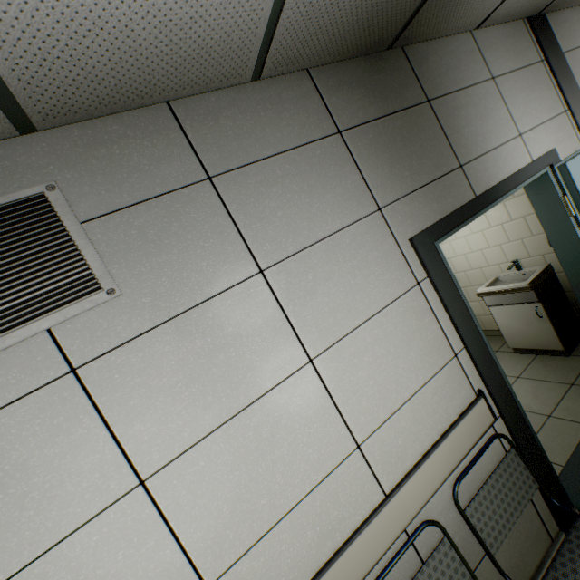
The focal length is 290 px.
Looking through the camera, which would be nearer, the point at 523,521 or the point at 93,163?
the point at 93,163

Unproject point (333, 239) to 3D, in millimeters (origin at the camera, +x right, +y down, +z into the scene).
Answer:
(232, -265, 1530)

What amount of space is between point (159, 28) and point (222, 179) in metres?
0.54

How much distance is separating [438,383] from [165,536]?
148 centimetres

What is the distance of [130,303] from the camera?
115 centimetres

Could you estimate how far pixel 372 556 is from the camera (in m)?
1.32

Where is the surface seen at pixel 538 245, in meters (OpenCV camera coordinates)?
(2.88, -0.52, 3.36)

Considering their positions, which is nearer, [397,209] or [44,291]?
[44,291]

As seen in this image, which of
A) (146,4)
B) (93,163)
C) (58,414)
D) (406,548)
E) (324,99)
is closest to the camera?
(146,4)

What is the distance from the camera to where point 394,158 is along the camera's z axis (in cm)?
177

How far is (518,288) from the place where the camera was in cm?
324

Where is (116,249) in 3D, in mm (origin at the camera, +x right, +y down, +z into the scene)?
(-691, -161, 1155)

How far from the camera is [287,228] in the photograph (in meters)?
1.44

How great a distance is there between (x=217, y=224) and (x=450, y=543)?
6.32 ft

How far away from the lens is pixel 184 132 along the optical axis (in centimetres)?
132

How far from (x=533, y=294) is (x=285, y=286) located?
3258mm

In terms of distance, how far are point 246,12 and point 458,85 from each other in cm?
176

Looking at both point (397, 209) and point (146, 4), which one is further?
point (397, 209)

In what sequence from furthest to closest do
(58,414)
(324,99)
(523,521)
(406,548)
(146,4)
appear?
(523,521), (324,99), (406,548), (58,414), (146,4)

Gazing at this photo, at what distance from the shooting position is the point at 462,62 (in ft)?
7.04

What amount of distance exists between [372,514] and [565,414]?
249 centimetres

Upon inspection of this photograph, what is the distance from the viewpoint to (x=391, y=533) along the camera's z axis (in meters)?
1.37

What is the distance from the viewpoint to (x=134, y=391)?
1.11 m
